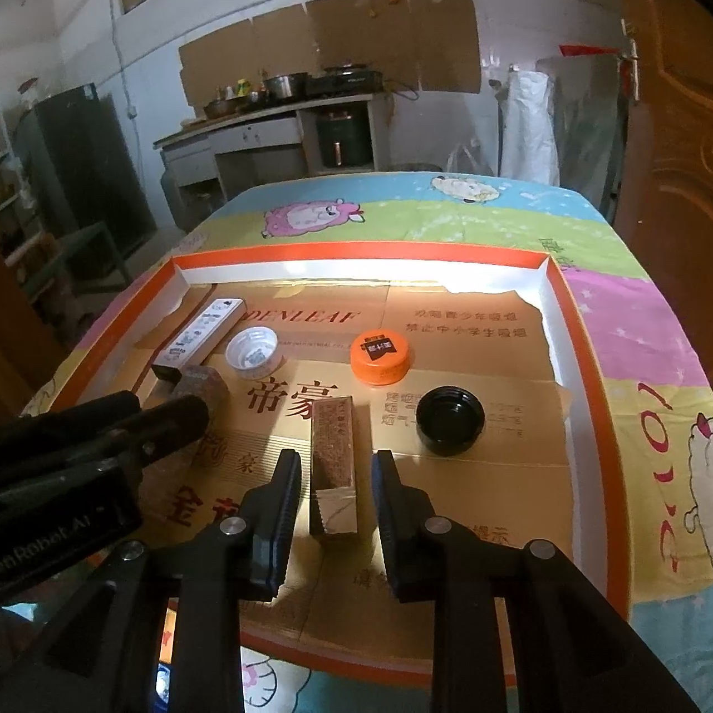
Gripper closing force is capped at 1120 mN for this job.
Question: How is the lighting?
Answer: The tray is lit fairly brightly, while the room behind it is dimmer.

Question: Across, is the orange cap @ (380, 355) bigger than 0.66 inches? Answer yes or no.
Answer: yes

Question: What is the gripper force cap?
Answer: The gripper closing force is capped at 1120 mN.

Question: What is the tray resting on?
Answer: It rests on a table with a colourful cartoon-print cloth.

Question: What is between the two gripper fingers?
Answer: A narrow brown box

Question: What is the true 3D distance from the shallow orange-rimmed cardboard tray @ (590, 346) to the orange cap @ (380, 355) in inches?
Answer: Around 4 inches.

